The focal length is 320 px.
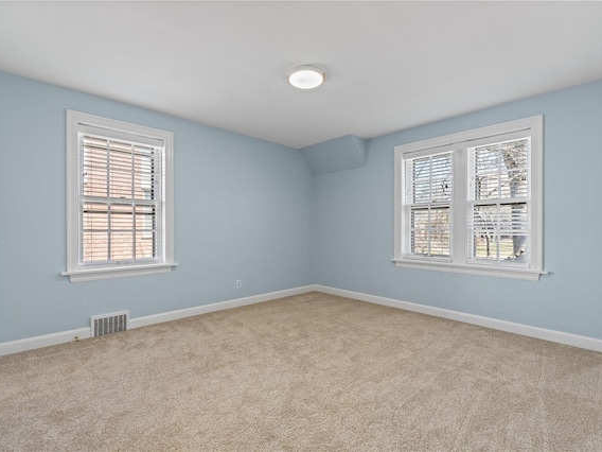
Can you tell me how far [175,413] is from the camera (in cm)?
196

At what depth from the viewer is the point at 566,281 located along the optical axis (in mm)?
3238

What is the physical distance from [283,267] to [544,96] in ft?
13.0

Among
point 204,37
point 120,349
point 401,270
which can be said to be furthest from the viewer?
point 401,270

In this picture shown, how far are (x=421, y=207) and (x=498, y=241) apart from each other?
1.03 meters

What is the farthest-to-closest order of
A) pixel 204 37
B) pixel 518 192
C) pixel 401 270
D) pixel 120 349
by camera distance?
pixel 401 270 → pixel 518 192 → pixel 120 349 → pixel 204 37

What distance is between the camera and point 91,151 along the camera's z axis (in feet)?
11.1

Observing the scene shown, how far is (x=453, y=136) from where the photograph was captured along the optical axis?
13.2ft

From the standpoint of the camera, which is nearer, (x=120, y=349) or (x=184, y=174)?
(x=120, y=349)

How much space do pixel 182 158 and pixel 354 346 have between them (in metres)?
3.01

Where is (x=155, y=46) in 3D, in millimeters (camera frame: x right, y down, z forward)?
(-1120, -1379, 2427)

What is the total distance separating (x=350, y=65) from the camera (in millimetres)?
2762

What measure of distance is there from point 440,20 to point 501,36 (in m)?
0.54

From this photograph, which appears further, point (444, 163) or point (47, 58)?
point (444, 163)

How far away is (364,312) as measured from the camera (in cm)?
431

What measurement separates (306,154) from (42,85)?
3.59 metres

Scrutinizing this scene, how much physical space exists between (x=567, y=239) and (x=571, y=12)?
207 centimetres

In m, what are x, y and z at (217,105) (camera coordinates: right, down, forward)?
(-0.95, -1.37, 3.62)

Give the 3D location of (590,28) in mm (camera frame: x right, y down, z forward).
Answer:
(2017, -1378, 2289)

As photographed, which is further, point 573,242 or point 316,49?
point 573,242

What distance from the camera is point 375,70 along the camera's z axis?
9.37 ft

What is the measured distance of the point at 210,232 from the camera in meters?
4.35

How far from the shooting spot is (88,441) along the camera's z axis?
168 centimetres
